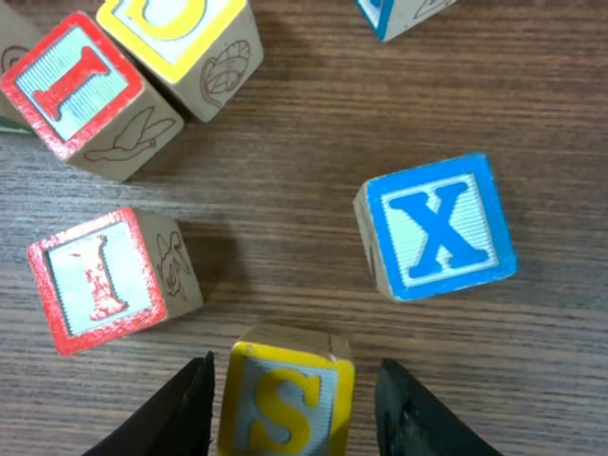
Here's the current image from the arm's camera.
- How far is the cube @ column 112, row 266 beyond where the jaws currently end, along the gripper axis? Report lengths in cm. Answer in JSON.
- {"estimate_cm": 1.6}
- what is distance of the yellow block @ column 291, row 369 to the camera
Report lengths in cm. Answer in JSON.
- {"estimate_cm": 9.8}
- Give me the in-plane correction for aiming the gripper at the red-lettered block @ column 91, row 107. Report lengths in cm. Answer in JSON. Use signs: + is right and down.
- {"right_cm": -5.1, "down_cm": -5.6}
- Right or left: which way to slide the gripper toward the cube @ column 112, row 266? Answer in JSON.
- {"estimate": "left"}
- Would the red-lettered block @ column 91, row 107 remain out ahead of the end effector after it moves 6.9 cm forward? Answer in JSON.
- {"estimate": false}
